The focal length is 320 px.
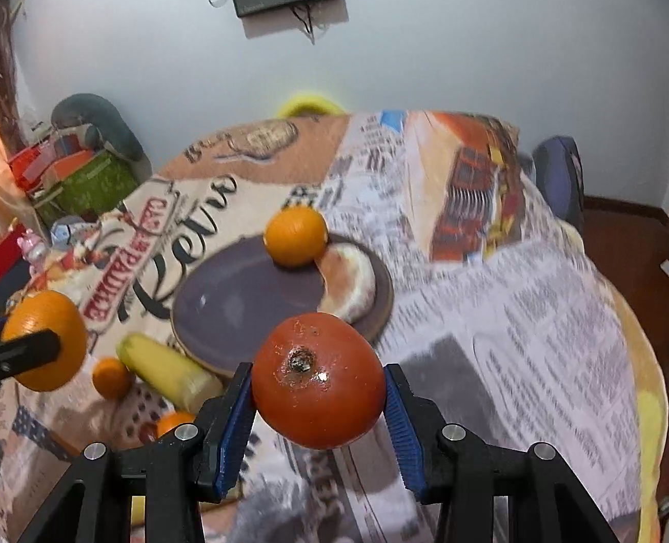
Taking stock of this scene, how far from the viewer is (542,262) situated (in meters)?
0.267

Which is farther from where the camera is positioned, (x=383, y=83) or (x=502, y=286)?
(x=383, y=83)

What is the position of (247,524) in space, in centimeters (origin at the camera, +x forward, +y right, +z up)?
(13.9, -5.0, -15.1)

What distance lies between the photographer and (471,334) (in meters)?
0.225

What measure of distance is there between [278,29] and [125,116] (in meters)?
0.890

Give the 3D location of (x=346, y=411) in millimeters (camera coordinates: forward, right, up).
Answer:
(91, 4, -43)

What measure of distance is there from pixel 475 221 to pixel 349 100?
106.4cm

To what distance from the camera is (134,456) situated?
2.38 inches

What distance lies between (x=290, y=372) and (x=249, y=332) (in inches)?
6.64

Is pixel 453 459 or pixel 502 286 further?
pixel 502 286

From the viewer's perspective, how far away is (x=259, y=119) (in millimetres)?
1254

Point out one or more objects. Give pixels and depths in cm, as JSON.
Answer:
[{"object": "yellow banana-like fruit", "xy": [162, 366], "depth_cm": 20.5}, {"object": "printed tablecloth", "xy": [506, 314], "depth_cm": 23.2}, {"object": "red tomato", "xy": [319, 392], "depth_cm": 9.0}]

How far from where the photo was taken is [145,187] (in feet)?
1.529

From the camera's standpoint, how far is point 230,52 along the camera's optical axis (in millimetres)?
1043

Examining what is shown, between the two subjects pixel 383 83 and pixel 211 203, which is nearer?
pixel 211 203

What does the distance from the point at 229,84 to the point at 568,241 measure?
1.351 metres

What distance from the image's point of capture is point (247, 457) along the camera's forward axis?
17.4cm

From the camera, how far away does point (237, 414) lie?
83 millimetres
